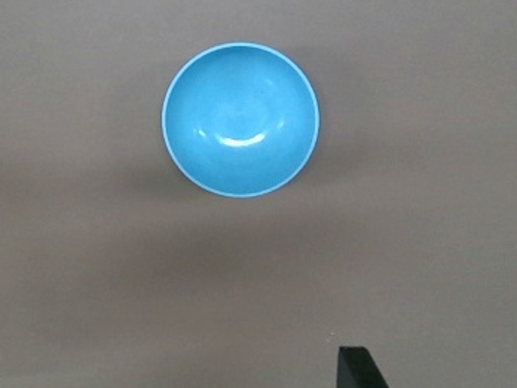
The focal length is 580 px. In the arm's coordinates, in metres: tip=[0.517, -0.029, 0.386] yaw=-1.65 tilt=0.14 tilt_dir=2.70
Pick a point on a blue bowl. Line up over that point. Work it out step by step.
Blue bowl: at (239, 106)
Spot straight below the gripper: (215, 120)
Gap right in the image ≈ 0.023 m
Gap up in the image ≈ 0.013 m
Image right, in the arm's axes = (cos(yaw), sin(yaw)) = (cos(-1.65), sin(-1.65)) = (-0.079, -0.997)
Image up, in the arm's axes = (-sin(yaw), cos(yaw)) = (0.997, -0.079)
Move = gap right · image right + gap up · image up = 0.023 · (-0.079, -0.997) + 0.013 · (0.997, -0.079) = (0.011, -0.024) m
New position = tip + move = (0.517, -0.029) + (0.011, -0.024) = (0.528, -0.053) m
Distance to move = √(0.011² + (-0.024)²) = 0.026 m
Lined up already (within 0.02 m)? 0.026 ≥ 0.02, so no
